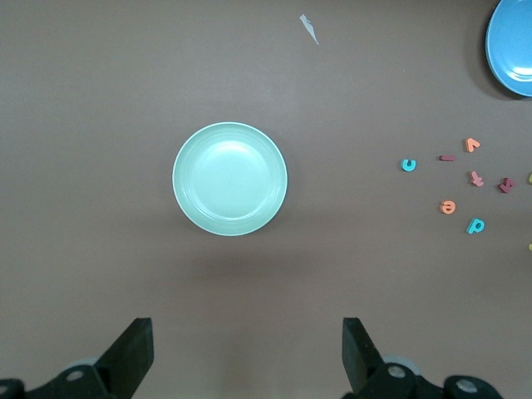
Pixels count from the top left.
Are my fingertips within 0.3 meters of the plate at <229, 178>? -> No
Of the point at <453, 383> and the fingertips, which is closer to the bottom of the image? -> The point at <453, 383>
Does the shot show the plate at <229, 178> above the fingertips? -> Yes
